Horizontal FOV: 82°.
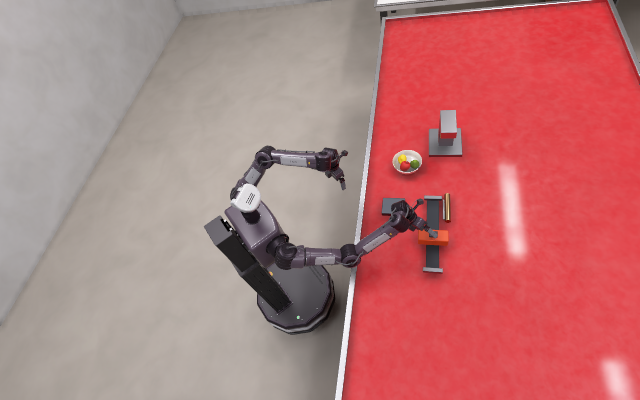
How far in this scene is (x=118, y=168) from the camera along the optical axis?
12.652 ft

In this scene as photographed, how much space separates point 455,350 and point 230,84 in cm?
369.1

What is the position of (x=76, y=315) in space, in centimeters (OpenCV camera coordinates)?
(-198.0, 93.9, 300.5)

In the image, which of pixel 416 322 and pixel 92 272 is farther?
pixel 92 272

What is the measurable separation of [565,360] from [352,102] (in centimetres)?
282.4

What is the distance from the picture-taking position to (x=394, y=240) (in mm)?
1879

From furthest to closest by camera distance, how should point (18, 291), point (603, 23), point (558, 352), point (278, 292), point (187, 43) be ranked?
point (187, 43)
point (18, 291)
point (603, 23)
point (278, 292)
point (558, 352)

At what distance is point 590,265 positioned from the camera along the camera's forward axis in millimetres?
1629

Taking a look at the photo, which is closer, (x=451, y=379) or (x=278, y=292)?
(x=451, y=379)

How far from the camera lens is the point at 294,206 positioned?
10.345ft

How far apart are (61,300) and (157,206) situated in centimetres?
108.1

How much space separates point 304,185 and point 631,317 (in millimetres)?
2325

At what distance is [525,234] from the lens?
69.32 inches

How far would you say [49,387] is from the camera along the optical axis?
2.722 m

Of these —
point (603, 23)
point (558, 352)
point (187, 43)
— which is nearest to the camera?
point (558, 352)

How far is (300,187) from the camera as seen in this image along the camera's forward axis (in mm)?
3249

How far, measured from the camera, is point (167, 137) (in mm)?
3966

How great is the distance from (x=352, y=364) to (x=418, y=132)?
1.357 m

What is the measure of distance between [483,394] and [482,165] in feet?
3.709

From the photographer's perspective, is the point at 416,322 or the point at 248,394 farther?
the point at 248,394

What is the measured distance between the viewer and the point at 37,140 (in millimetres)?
3348

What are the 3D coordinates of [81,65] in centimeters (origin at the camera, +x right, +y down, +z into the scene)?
(-242.6, -136.8, 375.9)

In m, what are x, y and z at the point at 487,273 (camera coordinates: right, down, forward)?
(0.770, 0.338, 1.699)
